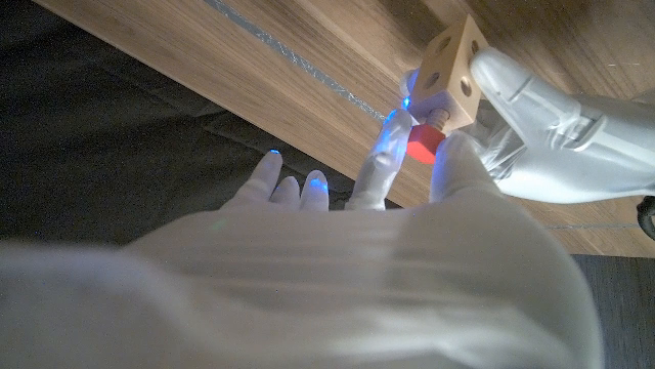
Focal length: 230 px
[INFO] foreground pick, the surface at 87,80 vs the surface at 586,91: The surface at 586,91.
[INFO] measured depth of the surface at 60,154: 40cm.
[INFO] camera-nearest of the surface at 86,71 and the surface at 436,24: The surface at 436,24.
